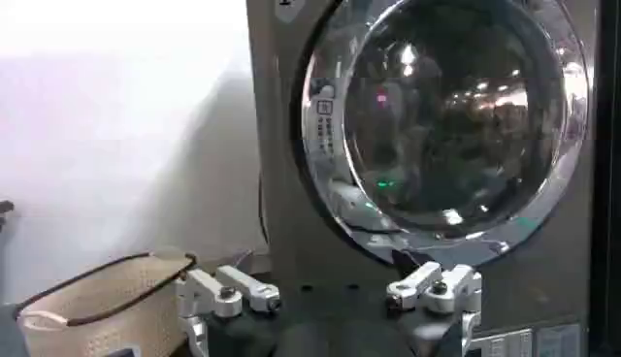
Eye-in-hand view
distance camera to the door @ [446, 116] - 590 mm
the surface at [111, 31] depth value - 1275 mm
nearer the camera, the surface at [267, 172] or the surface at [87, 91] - the surface at [267, 172]
